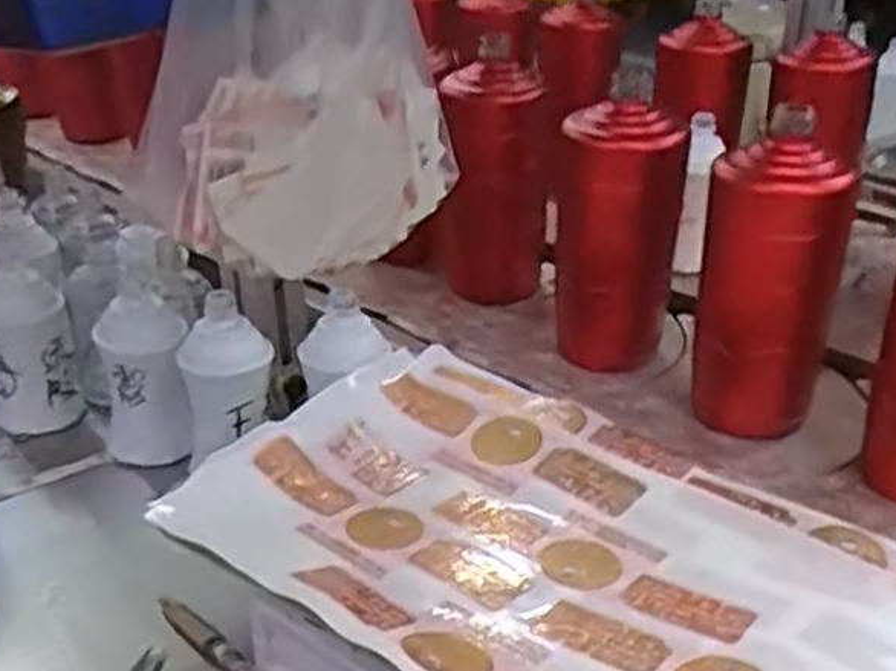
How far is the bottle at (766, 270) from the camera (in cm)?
61.7
